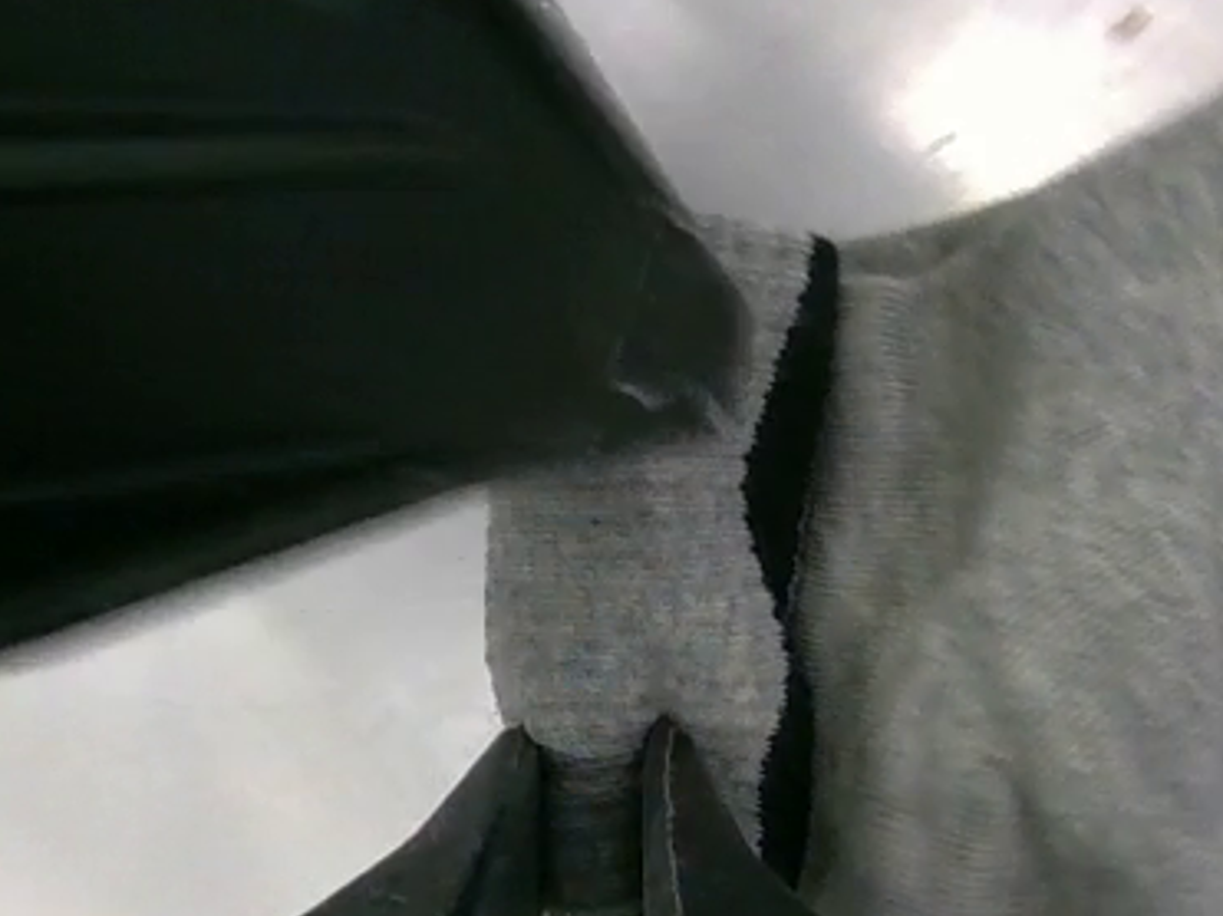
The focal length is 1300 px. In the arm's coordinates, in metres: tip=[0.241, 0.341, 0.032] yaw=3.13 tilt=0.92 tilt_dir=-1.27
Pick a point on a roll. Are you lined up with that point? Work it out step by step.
Roll: at (634, 594)
Spot straight below the gripper: (597, 763)
Gap right in the image ≈ 0.007 m
Gap up in the image ≈ 0.019 m
Image right, in the arm's axes = (cos(yaw), sin(yaw)) = (cos(3.13), sin(3.13)) = (-1.000, 0.012)
Image up, in the arm's axes = (-sin(yaw), cos(yaw)) = (-0.012, -1.000)
Move = gap right × image right + gap up × image up = 0.007 × (-1.000, 0.012) + 0.019 × (-0.012, -1.000) = (-0.007, -0.019) m
New position = tip + move = (0.241, 0.341) + (-0.007, -0.019) = (0.234, 0.322) m
Length of the move = √((-0.007)² + (-0.019)²) = 0.02025 m
Lined up (within 0.02 m)? 0.02025 ≥ 0.02, so no
